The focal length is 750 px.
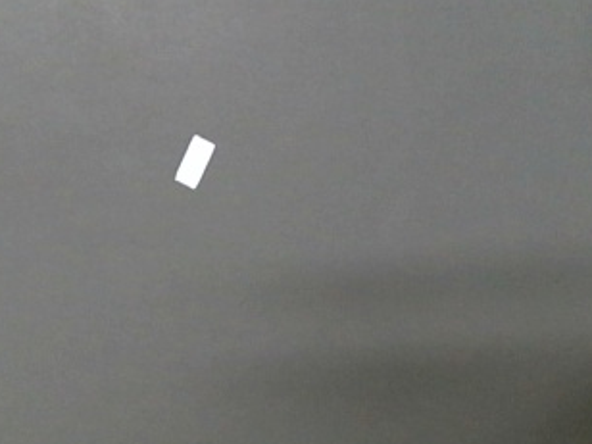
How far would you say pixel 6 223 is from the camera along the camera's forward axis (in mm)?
564

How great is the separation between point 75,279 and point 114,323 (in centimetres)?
4.7

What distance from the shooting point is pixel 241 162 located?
56.3 centimetres

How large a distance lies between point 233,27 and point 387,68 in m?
0.116

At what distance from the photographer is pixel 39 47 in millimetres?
540

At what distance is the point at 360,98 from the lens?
559mm

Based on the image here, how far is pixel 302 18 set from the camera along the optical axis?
54.6 centimetres

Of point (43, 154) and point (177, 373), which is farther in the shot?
point (177, 373)

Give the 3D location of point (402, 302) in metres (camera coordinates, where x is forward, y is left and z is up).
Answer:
(0.589, -0.082, -0.063)

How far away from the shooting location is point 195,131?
0.557 m

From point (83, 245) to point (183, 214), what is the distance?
83 millimetres

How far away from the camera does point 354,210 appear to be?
574mm

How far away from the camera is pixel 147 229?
56.9cm

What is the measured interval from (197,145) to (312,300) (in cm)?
15.0

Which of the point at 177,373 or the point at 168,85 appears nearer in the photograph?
the point at 168,85

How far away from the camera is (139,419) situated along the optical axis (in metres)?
0.598

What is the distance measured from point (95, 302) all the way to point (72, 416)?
100 millimetres

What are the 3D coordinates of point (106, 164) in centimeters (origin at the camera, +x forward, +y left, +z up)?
(55.9, 14.5, 4.4)

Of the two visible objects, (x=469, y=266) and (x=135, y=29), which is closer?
(x=135, y=29)

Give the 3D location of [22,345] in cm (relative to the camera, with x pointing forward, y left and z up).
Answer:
(58.2, 22.1, -10.0)

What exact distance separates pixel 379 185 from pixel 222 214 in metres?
0.121
